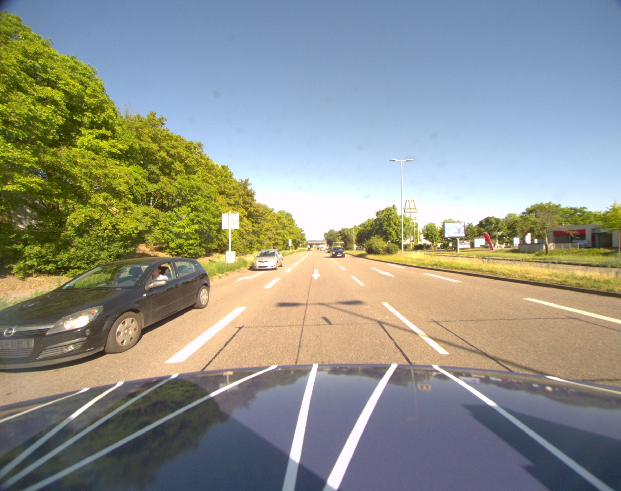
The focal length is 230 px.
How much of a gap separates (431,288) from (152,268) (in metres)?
8.80

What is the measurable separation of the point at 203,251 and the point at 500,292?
833 inches

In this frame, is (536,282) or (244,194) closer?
(536,282)

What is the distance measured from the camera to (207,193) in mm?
19071

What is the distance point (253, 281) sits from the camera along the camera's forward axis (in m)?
12.1

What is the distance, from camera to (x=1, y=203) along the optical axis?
748 centimetres

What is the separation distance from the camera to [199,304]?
6.18 metres

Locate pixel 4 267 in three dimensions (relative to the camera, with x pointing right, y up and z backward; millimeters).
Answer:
(-11552, -815, -9095)

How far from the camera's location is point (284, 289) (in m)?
9.55

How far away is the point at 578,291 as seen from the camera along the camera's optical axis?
6.79 meters

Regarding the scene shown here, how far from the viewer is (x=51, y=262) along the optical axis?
9.08 meters

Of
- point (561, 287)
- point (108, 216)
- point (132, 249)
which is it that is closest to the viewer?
point (561, 287)

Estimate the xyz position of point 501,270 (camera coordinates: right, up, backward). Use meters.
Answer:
(8.27, -1.09, -9.89)

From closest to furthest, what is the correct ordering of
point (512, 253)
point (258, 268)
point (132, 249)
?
1. point (132, 249)
2. point (258, 268)
3. point (512, 253)

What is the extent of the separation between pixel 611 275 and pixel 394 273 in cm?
775

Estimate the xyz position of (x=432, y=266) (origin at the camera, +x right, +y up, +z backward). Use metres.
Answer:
(7.67, -1.30, -14.52)

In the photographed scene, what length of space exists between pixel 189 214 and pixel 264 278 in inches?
386

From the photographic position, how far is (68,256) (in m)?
9.51

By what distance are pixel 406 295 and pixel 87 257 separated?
12.9 meters

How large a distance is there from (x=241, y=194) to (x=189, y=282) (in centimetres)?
2892

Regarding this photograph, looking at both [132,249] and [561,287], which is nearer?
[561,287]

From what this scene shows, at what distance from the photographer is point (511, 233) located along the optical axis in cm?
5219

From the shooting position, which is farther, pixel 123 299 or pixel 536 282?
pixel 536 282
